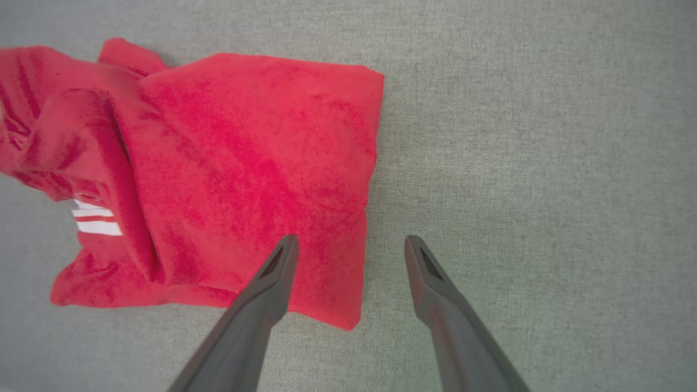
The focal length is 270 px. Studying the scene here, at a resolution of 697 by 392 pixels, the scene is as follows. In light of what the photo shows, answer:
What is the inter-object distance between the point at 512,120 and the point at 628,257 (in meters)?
0.104

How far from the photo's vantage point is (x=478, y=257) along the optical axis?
0.155 metres

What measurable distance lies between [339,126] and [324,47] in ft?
0.260

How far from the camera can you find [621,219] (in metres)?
0.149

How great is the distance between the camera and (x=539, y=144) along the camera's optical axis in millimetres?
157

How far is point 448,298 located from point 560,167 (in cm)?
13.6

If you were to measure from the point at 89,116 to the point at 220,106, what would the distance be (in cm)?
6.0

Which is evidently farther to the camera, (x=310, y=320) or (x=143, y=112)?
(x=310, y=320)

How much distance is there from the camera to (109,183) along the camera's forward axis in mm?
125

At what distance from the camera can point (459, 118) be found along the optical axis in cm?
16.3

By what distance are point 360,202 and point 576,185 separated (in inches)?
5.13

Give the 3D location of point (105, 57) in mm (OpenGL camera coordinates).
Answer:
(-157, 91, -165)

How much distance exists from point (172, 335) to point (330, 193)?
0.490 feet

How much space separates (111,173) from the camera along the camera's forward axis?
12.4cm

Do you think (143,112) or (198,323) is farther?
(198,323)

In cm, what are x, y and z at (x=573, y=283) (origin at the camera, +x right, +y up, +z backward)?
(13.0, -5.0, -14.8)

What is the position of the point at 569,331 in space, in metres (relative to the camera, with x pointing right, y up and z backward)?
(0.128, -0.077, -0.147)

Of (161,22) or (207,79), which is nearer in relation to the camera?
(207,79)

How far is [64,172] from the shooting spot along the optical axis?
5.24 inches

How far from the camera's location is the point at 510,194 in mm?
156

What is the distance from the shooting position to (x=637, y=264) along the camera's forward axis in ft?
0.476
